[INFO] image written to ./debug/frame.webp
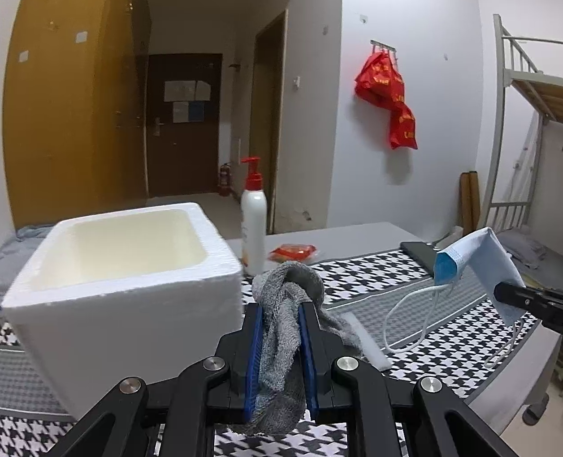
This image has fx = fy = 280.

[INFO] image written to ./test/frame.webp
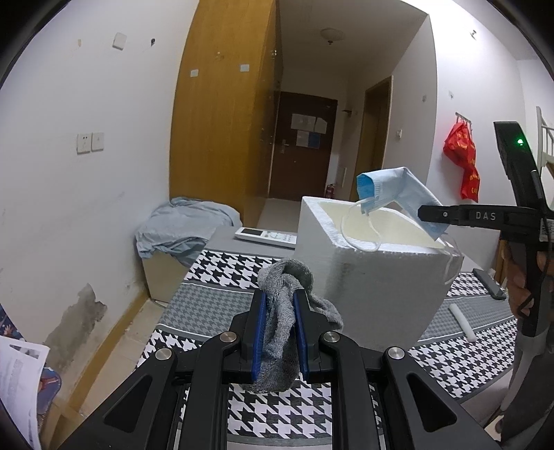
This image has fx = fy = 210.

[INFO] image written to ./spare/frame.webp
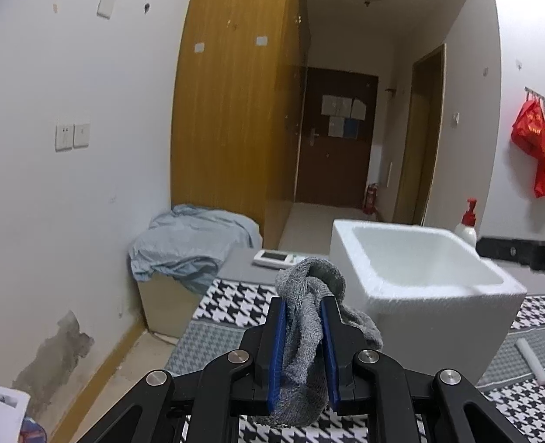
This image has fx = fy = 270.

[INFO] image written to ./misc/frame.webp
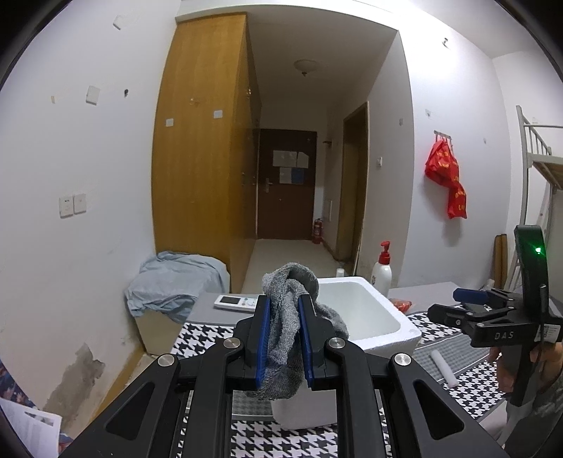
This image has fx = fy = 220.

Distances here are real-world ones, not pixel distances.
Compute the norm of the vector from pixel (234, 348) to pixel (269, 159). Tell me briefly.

Estimated: 399.9 centimeters.

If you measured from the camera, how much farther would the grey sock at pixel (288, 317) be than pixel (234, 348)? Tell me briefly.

Around 2.9 centimeters deeper.

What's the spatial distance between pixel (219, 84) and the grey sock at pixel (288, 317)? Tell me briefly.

About 160.6 centimeters apart.

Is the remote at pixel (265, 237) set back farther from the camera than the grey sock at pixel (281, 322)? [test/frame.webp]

Yes

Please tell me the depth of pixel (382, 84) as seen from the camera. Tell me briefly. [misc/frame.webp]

147.8 centimeters or so.

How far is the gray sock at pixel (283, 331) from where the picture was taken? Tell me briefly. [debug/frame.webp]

The depth is 10.1 centimeters.

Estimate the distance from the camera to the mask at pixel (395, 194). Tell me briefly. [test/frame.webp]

22.1 centimeters, roughly.

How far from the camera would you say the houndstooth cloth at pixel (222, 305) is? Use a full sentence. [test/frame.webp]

The camera is 31.1 centimeters from the houndstooth cloth at pixel (222, 305).

